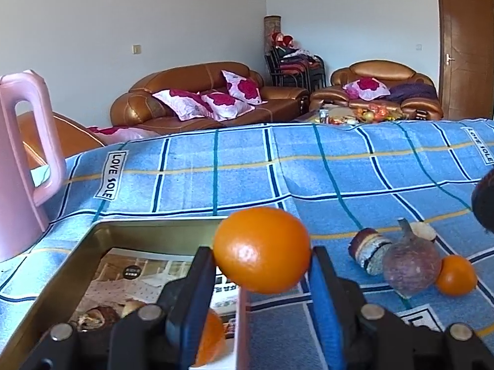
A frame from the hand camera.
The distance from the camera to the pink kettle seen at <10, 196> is 27 cm.
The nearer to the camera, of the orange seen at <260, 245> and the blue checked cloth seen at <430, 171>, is the orange.
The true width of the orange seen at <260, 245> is 4 cm.
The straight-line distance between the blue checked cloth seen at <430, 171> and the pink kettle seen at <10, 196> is 58 cm.
